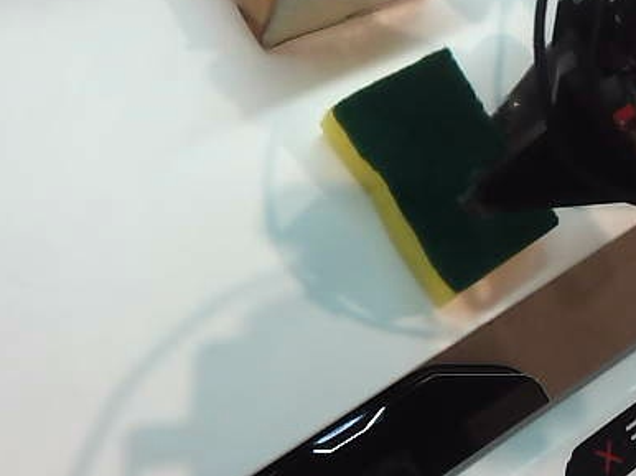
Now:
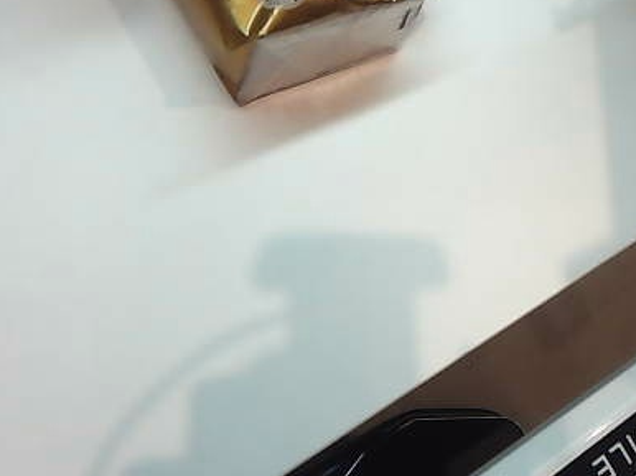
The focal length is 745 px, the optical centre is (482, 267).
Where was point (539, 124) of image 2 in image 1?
hidden
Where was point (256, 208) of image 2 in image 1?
[282, 158]
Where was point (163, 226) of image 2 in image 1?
[187, 175]
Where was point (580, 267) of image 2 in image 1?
[617, 226]
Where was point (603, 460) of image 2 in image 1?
out of view
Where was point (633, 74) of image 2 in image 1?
out of view
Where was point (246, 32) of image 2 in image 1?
out of view
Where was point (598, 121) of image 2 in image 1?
out of view
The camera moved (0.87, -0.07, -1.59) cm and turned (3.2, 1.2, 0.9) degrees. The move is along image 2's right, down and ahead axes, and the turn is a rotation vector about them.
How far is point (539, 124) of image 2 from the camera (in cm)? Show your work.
In image 1: hidden, so can't triangulate
Estimated depth ≈ 44.6 cm
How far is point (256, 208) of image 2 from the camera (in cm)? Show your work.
In image 1: (282, 158)
Lens distortion: small
With the camera's turn undone = (282, 158) rotated by (-3.2, -1.2, -0.9) degrees = (265, 203)
Parallax in x = 265 − 256 = 9 px, too small to triangulate
Estimated depth ≈ 36.4 cm
